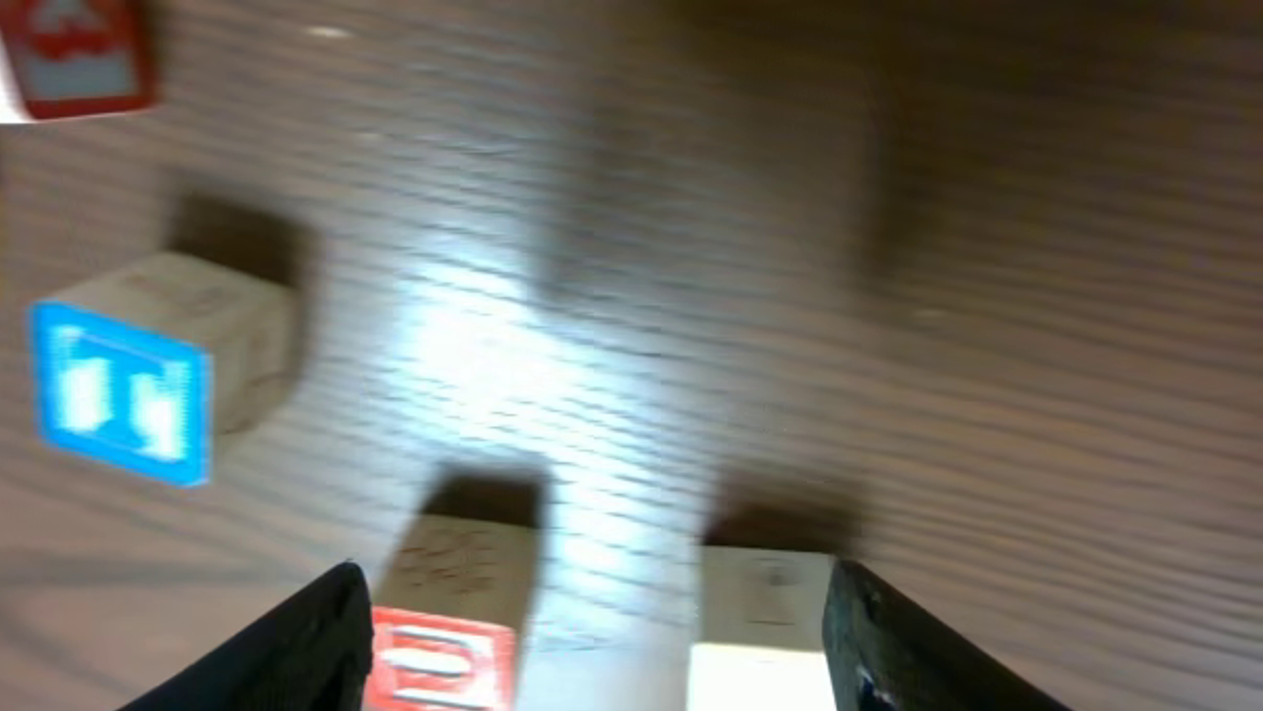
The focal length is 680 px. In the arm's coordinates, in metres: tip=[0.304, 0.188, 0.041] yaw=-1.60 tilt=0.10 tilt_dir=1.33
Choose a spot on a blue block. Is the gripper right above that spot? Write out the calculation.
Blue block: pixel (122, 377)
Spot straight below the gripper: (611, 444)
Gap right in the picture ≈ -0.081 m
Gap up in the picture ≈ 0.024 m
Picture right, in the arm's axes = (cos(yaw), sin(yaw)) = (cos(-1.60), sin(-1.60)) = (-0.029, -1.000)
Picture up, in the arm's axes = (-sin(yaw), cos(yaw)) = (1.000, -0.029)
Move = gap right × picture right + gap up × picture up = -0.081 × (-0.029, -1.000) + 0.024 × (1.000, -0.029) = (0.026, 0.080) m
New position = tip + move = (0.304, 0.188) + (0.026, 0.080) = (0.330, 0.268) m
Length of the move = √(0.026² + 0.080²) = 0.084 m
Lined up (within 0.02 m)? 0.084 ≥ 0.02, so no
